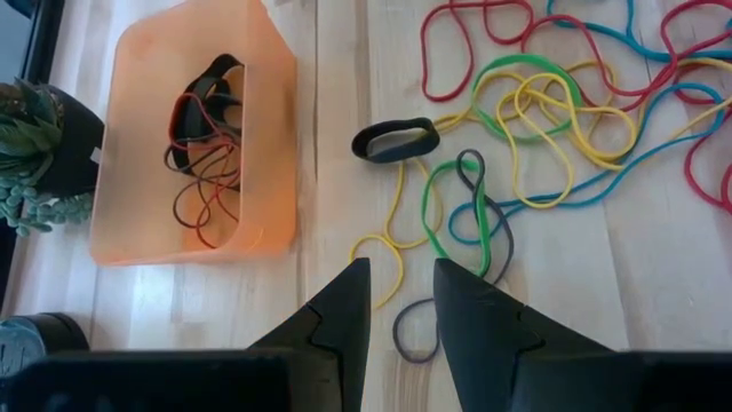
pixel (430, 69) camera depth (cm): 25.4
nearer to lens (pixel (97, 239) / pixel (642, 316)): pixel (642, 316)
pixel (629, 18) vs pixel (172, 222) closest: pixel (629, 18)
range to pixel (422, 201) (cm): 23.5
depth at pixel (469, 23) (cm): 25.1
